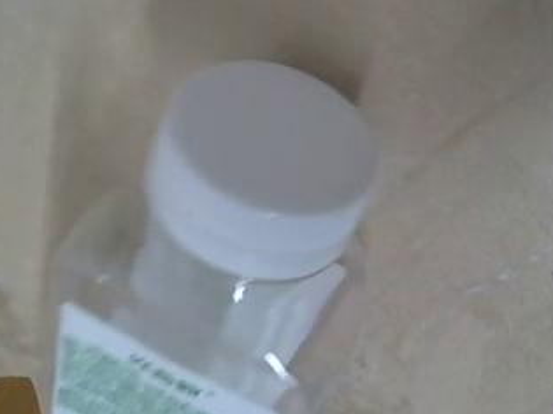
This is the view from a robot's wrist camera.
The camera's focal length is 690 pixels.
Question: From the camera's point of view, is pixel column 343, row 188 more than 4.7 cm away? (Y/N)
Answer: Y

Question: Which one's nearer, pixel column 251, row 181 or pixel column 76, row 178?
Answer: Weighing pixel column 251, row 181 against pixel column 76, row 178 for camera distance, the nearer is pixel column 251, row 181.

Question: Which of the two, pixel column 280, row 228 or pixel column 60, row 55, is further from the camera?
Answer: From the camera's viewpoint, the farther of pixel column 280, row 228 and pixel column 60, row 55 is pixel column 60, row 55.

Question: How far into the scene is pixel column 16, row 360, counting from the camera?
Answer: The scene depth at pixel column 16, row 360 is 28 cm.

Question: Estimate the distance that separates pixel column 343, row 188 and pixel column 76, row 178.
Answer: Taking depth into account, pixel column 343, row 188 and pixel column 76, row 178 are 10 cm apart.

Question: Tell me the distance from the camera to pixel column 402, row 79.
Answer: The range from the camera to pixel column 402, row 79 is 13 cm.

